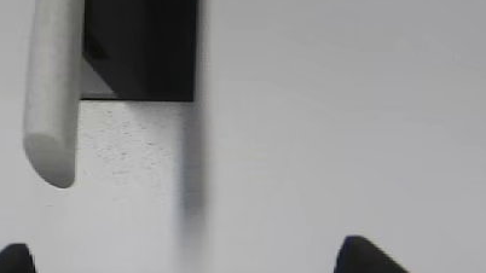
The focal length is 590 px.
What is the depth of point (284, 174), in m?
0.362
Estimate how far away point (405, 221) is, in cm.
34.6
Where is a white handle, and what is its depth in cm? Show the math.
Pixel: (51, 114)
Opposite edges: (32, 40), (82, 43)
Size in the image = √((82 - 32)² + (43 - 40)²) = 50 px
True size ≈ 2.0 cm
Distance from the camera = focal length × true size / size in the image = 590 × 2.0 / 50 = 23.6 cm
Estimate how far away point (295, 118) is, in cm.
36.7
